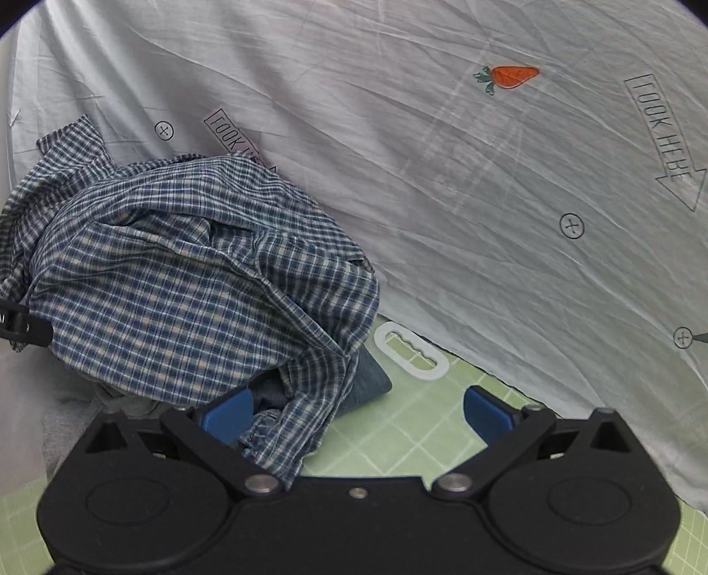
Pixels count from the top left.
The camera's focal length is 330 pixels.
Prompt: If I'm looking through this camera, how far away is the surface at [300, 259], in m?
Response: Approx. 0.241 m

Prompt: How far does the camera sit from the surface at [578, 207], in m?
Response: Approx. 0.282 m

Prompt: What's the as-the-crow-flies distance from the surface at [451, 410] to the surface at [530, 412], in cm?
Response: Approx. 26.5 cm

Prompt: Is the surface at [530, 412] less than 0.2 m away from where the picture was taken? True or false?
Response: True

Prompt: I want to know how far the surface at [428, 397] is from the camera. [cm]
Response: Approx. 34.6 cm

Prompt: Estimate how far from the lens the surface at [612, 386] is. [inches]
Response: Approx. 12.4 in

